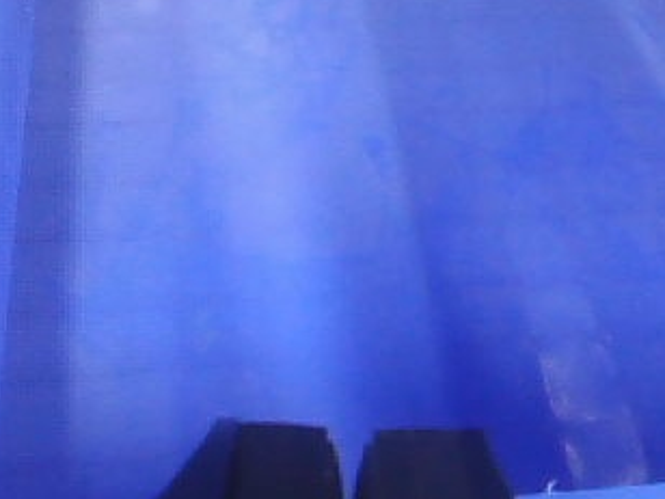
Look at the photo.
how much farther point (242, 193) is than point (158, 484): 8 centimeters
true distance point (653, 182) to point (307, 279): 15 centimeters
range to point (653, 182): 45 centimeters
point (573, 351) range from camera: 39 centimeters
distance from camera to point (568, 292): 41 centimeters
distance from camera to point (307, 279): 40 centimeters
